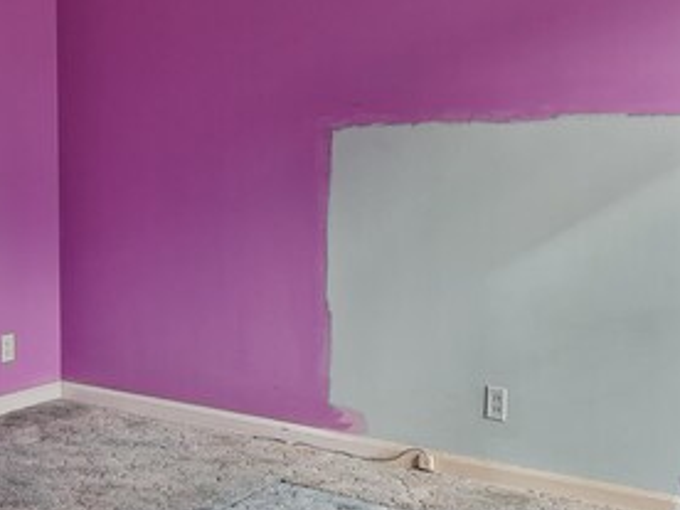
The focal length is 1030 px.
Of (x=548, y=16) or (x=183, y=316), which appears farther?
(x=183, y=316)

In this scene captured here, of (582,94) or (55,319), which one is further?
(55,319)

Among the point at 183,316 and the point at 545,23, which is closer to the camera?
the point at 545,23

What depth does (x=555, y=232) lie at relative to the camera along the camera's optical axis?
3.53 meters

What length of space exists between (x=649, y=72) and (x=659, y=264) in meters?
0.60

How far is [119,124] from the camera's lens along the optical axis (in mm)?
4391

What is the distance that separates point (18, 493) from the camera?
3389 millimetres

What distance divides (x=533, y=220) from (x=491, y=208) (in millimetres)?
150

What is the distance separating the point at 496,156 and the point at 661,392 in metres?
0.91

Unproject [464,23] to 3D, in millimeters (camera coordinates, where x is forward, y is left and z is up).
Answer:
(3617, -427, 807)

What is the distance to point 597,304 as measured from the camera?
3.48 m

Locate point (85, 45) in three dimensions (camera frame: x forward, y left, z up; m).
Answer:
(4.44, 1.14, 0.94)

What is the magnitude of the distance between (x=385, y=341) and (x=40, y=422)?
1.49 metres

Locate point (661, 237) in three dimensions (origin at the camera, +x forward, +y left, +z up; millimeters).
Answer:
(3372, -986, 60)

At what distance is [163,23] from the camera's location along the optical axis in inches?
166

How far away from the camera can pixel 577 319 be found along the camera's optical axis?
3520mm

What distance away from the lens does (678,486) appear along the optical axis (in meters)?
3.42

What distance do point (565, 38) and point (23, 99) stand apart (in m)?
2.31

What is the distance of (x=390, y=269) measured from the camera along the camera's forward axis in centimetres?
385

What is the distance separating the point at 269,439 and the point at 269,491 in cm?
57

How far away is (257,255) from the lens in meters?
4.12
